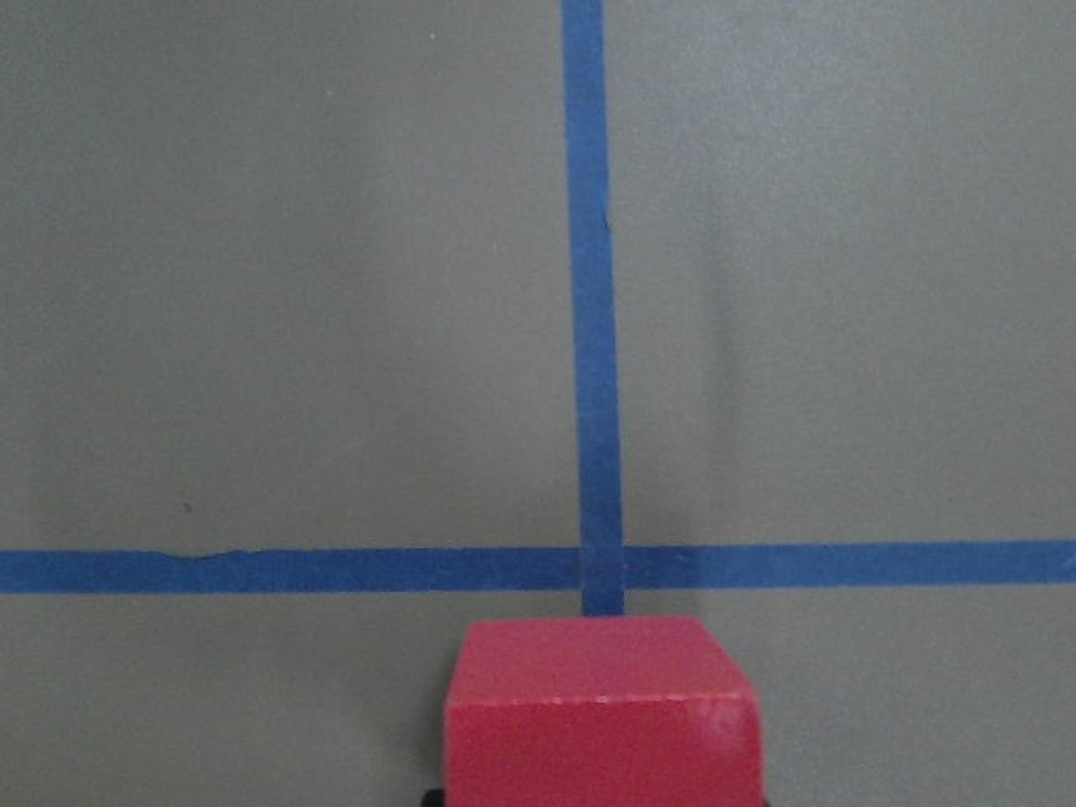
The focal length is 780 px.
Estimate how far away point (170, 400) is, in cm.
18.8
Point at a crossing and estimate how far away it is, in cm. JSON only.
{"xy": [585, 569], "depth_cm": 18.4}
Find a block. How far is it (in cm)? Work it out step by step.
Location: (602, 706)
Edge pixels: (446, 712), (757, 712)
Size in pixels = 757 - 446 = 311 px
Physical size ≈ 5.0 cm
Depth = focal length · physical size / size in pixels = 780 · 5.0 / 311 = 12.5 cm
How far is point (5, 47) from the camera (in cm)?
19.4
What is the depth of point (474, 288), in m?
0.188
